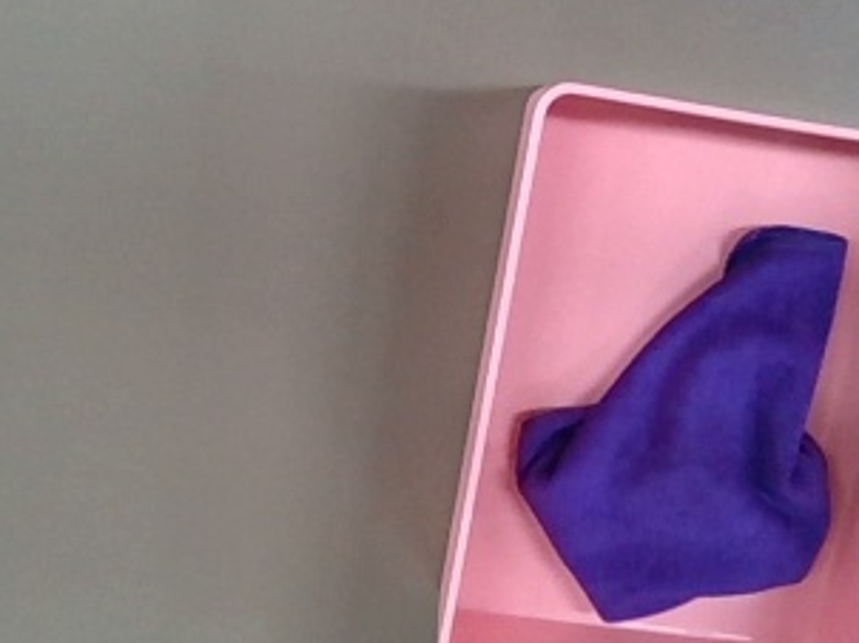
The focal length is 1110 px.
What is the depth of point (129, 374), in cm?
59.5
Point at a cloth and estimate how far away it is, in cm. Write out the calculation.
Position in the image: (678, 487)
Endpoints: (651, 343), (821, 546)
Size in pixels = sqrt((821 - 651)^2 + (546 - 343)^2) = 265 px
Real size ≈ 15.1 cm
Depth = focal length * real size / size in pixels = 1110 * 15.1 / 265 = 63.2 cm
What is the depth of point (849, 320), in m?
0.596
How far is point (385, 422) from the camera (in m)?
0.608
